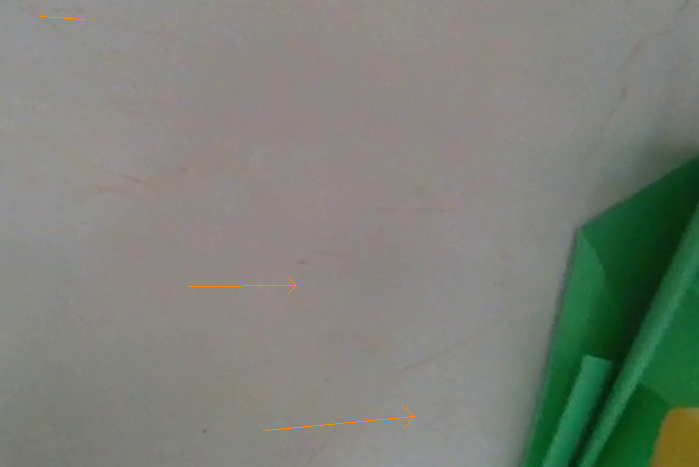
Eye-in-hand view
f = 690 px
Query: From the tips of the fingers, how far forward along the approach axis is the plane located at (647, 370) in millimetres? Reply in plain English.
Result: The approach-axis offset between the TCP and the plane located at (647, 370) is 113 mm.
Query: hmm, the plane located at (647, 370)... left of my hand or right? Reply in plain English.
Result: Measured against the claw, the plane located at (647, 370) lies right.
